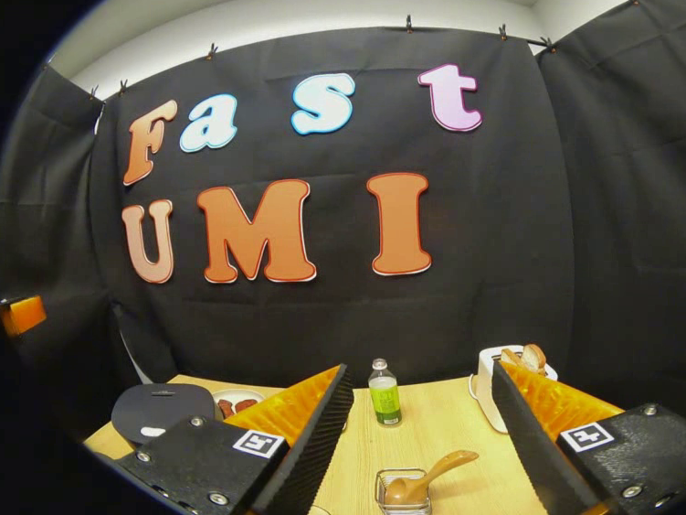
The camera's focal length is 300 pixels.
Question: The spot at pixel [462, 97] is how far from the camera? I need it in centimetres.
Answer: About 71.4 centimetres.

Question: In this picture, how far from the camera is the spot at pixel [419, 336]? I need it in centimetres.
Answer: About 80.0 centimetres.

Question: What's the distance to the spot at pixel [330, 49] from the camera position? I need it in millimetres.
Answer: About 738 millimetres.

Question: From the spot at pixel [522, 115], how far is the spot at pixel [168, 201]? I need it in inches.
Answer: About 47.2 inches.

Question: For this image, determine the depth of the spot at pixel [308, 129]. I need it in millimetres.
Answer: About 769 millimetres.

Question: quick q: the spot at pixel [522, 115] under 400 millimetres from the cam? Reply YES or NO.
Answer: NO.

